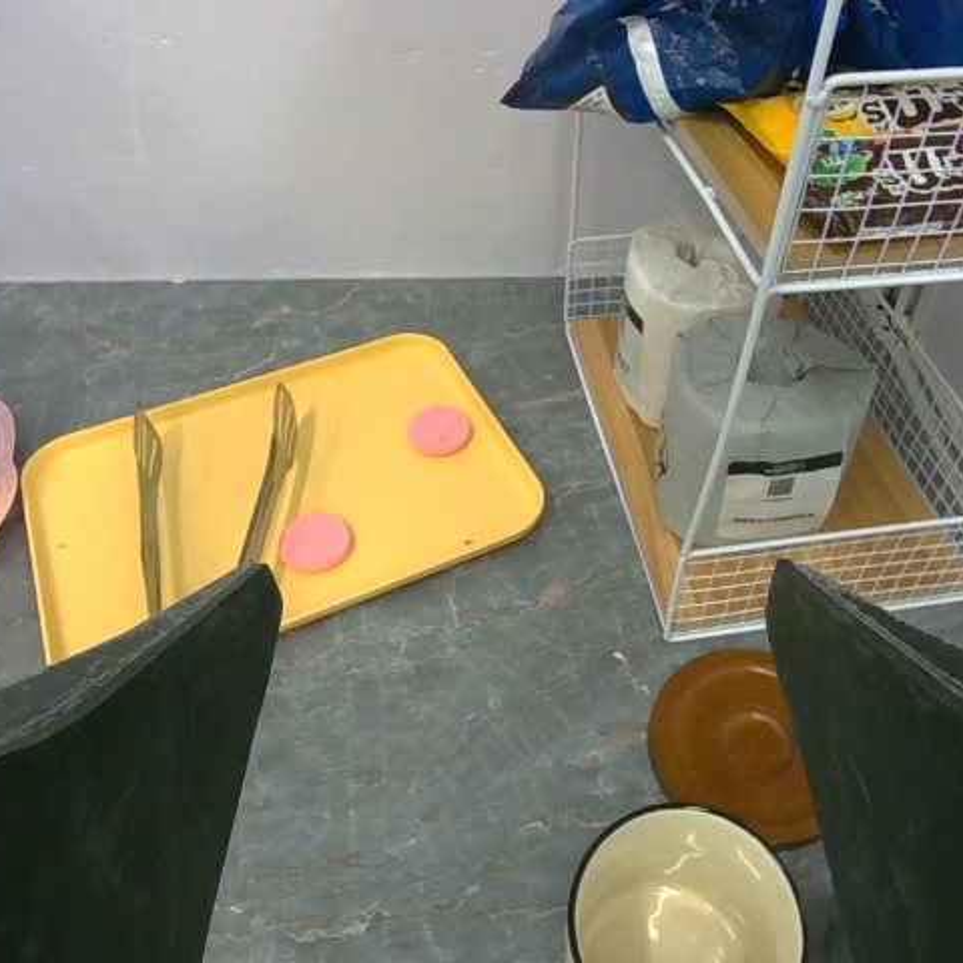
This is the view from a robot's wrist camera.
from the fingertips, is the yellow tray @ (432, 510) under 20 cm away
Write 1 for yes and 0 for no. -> 0
